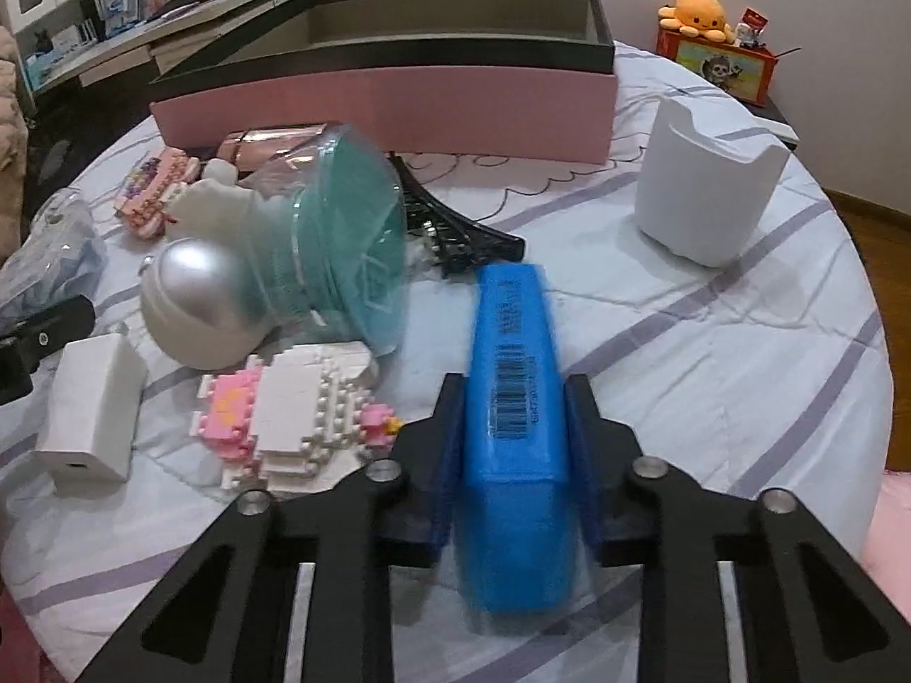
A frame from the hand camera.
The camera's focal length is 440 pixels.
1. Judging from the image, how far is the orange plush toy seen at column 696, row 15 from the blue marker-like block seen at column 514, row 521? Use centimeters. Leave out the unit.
119.8
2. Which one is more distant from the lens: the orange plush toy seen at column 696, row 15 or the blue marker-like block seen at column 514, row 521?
orange plush toy
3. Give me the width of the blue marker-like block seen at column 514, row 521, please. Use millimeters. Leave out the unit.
23
